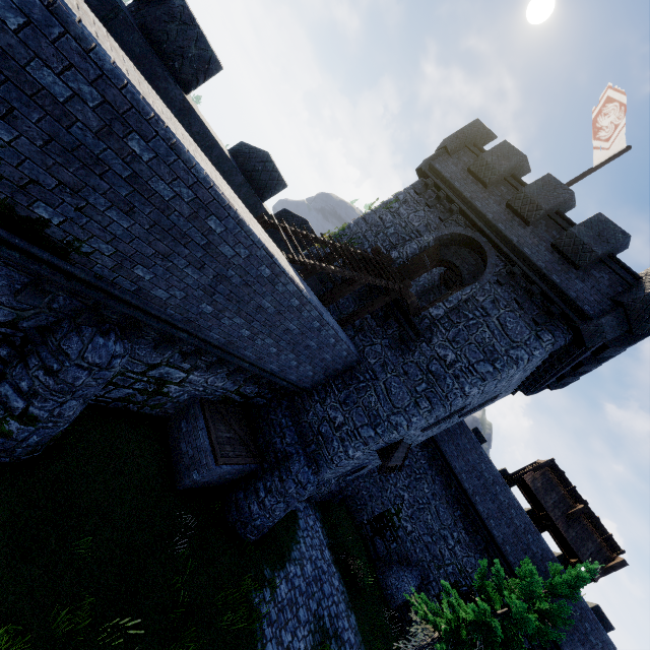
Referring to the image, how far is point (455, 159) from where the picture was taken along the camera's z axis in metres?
15.1

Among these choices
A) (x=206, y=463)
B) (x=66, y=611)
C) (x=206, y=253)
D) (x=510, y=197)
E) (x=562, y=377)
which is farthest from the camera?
(x=562, y=377)

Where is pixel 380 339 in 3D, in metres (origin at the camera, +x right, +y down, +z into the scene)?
(2.32, 0.62, 13.62)

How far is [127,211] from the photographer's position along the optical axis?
462 centimetres

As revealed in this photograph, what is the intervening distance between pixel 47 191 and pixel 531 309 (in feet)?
45.4

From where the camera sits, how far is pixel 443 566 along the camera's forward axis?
21422 mm

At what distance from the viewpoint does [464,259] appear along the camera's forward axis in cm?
1469

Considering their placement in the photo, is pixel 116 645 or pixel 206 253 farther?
pixel 116 645

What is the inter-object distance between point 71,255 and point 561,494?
28.6m

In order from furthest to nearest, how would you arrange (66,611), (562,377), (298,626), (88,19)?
(562,377)
(298,626)
(66,611)
(88,19)

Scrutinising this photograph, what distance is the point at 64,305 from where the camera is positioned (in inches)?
236

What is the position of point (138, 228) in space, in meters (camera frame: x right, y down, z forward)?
(-2.80, -1.46, 4.88)

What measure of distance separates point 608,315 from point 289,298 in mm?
10592

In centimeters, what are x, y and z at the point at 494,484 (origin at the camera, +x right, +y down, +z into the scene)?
(1130, 1069, 2172)

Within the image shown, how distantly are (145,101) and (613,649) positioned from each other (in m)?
29.9

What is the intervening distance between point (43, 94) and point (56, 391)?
17.2 feet

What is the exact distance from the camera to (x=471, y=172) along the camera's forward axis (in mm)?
14375

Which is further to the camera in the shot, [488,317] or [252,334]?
[488,317]

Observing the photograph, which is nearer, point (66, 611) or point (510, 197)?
point (66, 611)

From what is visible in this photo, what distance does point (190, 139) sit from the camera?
4.95 m

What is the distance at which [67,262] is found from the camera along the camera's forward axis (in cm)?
485

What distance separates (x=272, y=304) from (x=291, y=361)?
133 inches

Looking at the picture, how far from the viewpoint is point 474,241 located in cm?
1395
